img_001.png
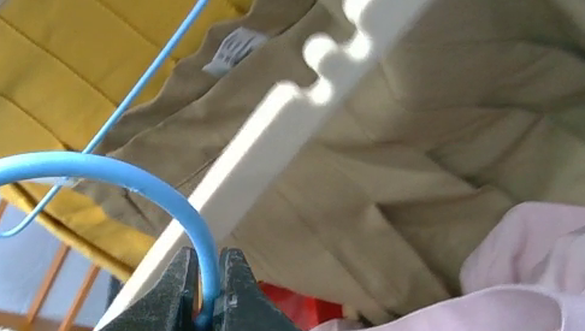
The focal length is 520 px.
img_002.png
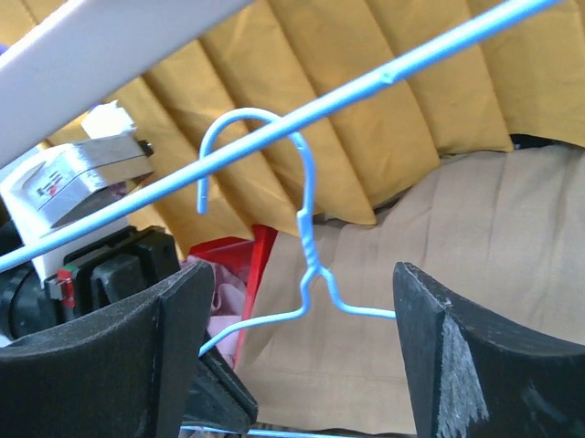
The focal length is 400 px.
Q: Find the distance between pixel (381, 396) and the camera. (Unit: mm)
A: 279 millimetres
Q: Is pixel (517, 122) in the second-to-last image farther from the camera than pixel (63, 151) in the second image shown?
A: Yes
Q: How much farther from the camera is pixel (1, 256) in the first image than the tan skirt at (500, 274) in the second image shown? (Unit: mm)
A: 510 millimetres
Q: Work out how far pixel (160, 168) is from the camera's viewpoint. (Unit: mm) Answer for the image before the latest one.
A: 314 millimetres
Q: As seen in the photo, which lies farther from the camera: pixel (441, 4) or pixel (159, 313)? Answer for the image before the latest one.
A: Pixel (441, 4)
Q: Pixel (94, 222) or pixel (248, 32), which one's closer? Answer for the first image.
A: Pixel (248, 32)
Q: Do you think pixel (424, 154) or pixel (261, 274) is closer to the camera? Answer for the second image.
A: Pixel (424, 154)
